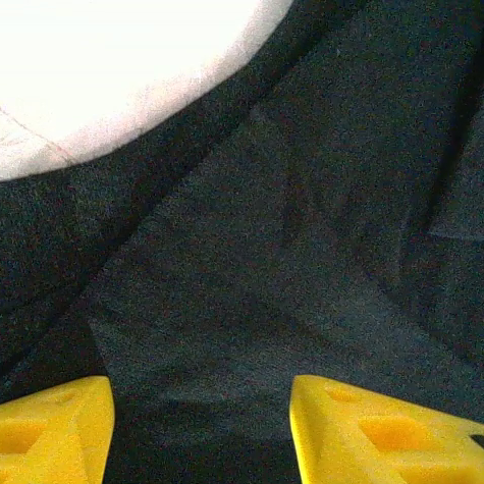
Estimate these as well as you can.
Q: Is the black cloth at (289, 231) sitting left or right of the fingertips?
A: right
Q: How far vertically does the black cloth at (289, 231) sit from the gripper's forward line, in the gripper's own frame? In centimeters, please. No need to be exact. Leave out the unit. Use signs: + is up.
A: 3
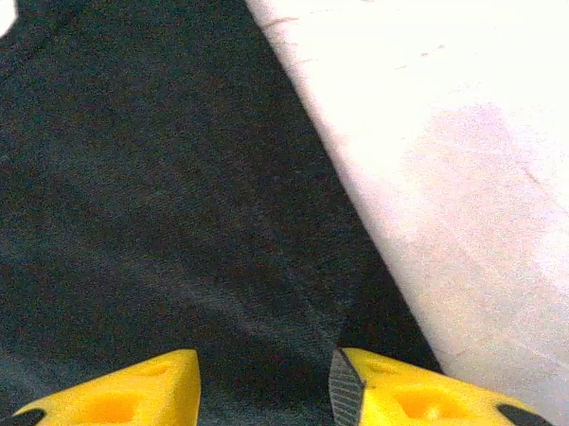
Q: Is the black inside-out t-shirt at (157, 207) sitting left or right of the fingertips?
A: left
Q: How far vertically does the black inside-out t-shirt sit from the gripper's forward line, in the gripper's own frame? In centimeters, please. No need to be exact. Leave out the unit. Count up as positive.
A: 3
